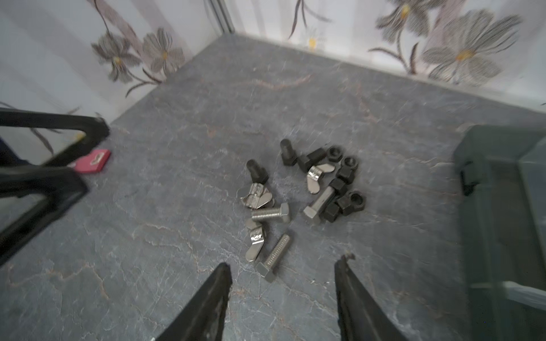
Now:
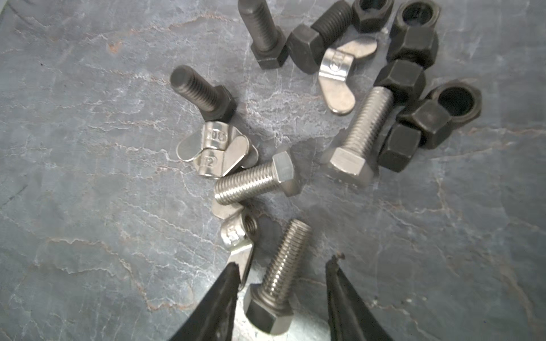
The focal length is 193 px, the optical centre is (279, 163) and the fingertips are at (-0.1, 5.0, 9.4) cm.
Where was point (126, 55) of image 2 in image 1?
[217, 139]
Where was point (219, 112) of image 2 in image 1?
[260, 179]
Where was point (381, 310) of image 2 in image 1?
[315, 285]
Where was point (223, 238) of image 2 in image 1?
[250, 236]
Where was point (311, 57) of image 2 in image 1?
[305, 167]
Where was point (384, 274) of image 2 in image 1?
[319, 268]
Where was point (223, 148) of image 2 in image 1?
[259, 196]
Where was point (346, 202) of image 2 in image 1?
[309, 233]
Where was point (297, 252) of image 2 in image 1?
[282, 248]
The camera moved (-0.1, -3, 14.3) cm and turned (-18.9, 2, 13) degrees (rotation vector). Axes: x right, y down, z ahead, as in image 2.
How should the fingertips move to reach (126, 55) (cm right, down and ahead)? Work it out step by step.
Match in image 1: (217, 139)
Lens distortion: small
Without the rotation = (217, 139) rotated by (18.9, -2, -13) degrees = (192, 87)
Disparity in x = 192 - 126 = 66 px
Pixels from centre = 192 - 279 = -87 px
Depth = (focal length · move right - pixels from centre · move ahead) / disparity = (193 · (-0.1) - (-87) · 14.3) / 66 = (-19.3 - (-1244.1)) / 66 = 1224.8 / 66 = 18.6 cm
Right of the camera ≈ -14.8 cm
Down from the camera ≈ -9.8 cm
Offset = (right, down, depth) - fingertips = (-14.8, -9.8, 18.6) - (-0.1, 5.0, 9.4) = (-14.7, -14.8, 9.2) cm
Between the fingers? no
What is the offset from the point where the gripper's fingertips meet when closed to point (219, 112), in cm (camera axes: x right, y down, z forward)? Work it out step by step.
Match in image 1: (260, 179)
Lens distortion: small
Without the rotation = (260, 179) rotated by (18.9, -2, -13) degrees = (249, 120)
Disparity in x = 249 - 219 = 30 px
Pixels from centre = 249 - 279 = -30 px
Depth = (focal length · move right - pixels from centre · move ahead) / disparity = (193 · (-0.1) - (-30) · 14.3) / 30 = (-19.3 - (-429)) / 30 = 409.7 / 30 = 13.7 cm
Right of the camera ≈ -4.3 cm
Down from the camera ≈ -3.4 cm
Offset = (right, down, depth) - fingertips = (-4.3, -3.4, 13.7) - (-0.1, 5.0, 9.4) = (-4.2, -8.4, 4.3) cm
Between the fingers? no
